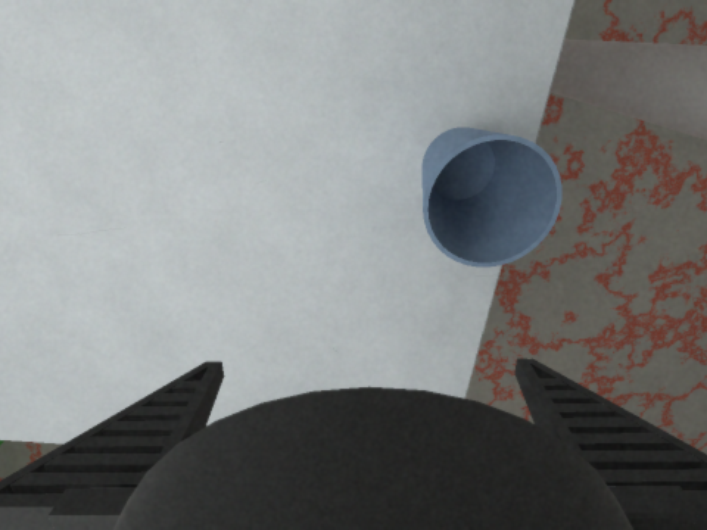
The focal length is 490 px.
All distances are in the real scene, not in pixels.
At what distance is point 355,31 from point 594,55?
20.30 inches

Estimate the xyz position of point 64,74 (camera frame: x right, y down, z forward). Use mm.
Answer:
(-194, -128, 329)

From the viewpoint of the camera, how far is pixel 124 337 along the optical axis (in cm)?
42.1

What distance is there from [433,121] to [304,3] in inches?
4.53

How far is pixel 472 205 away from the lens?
355mm

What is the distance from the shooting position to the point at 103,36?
1.046 feet

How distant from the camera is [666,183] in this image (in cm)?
108.7

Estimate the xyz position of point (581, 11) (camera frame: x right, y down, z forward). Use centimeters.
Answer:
(44.2, -49.2, 93.4)

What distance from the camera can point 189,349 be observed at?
428 mm

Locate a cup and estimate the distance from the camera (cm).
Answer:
[488,196], 35.2 cm

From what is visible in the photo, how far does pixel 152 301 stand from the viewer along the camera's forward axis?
40.6cm

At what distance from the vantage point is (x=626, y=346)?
1283 millimetres

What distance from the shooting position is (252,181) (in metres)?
0.363

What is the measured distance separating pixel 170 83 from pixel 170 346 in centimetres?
21.9
